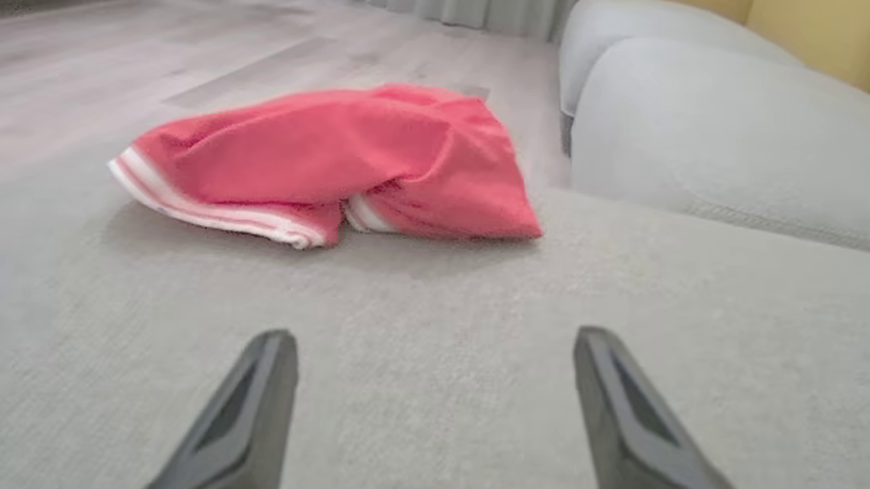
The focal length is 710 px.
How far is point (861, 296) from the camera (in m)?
0.392
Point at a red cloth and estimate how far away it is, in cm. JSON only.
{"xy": [389, 154], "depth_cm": 33.9}
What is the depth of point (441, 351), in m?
0.281
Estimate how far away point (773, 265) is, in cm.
41.2
